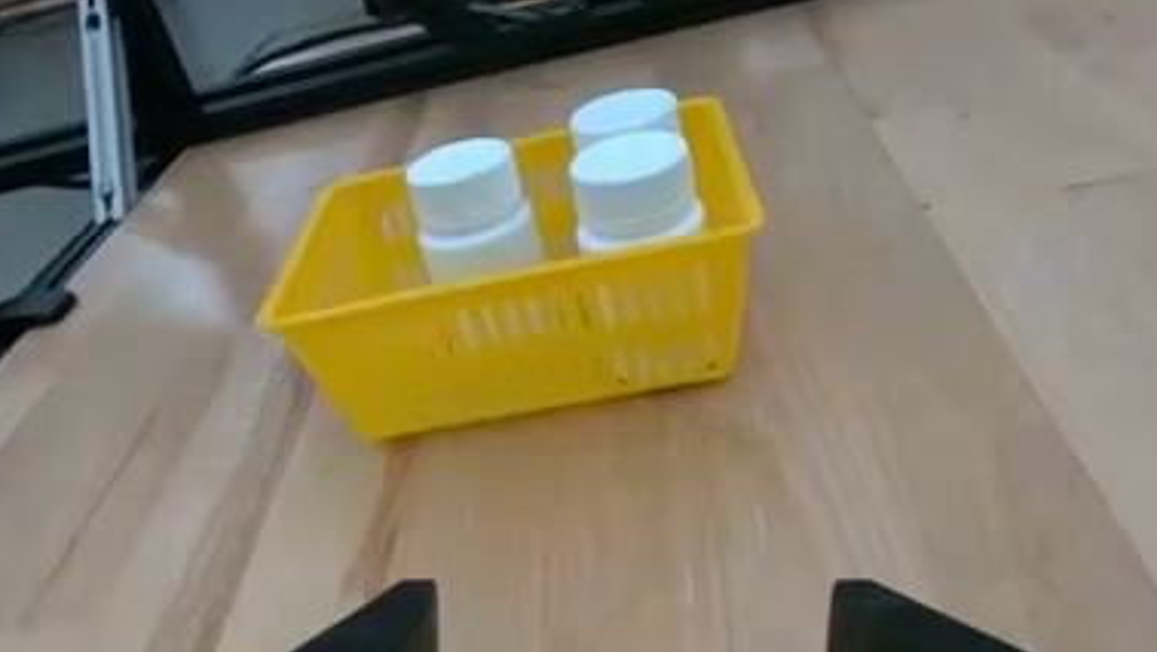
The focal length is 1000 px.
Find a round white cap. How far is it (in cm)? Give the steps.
Pixel: (463, 185)
Edges: (411, 200), (515, 172)
Span in pixels = √((515 − 411)² + (200 − 172)²) = 108 px
Real span ≈ 3.5 cm
Distance from the camera = focal length × real span ÷ span in pixels = 1000 × 3.5 ÷ 108 = 32.4 cm
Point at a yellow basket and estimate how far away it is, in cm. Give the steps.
Pixel: (573, 332)
Edges: (276, 333), (758, 228)
Span in pixels = √((758 − 276)² + (333 − 228)²) = 493 px
Real span ≈ 14.6 cm
Distance from the camera = focal length × real span ÷ span in pixels = 1000 × 14.6 ÷ 493 = 29.6 cm
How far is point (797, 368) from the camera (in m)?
0.32
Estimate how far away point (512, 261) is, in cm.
32.7
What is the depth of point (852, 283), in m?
0.35
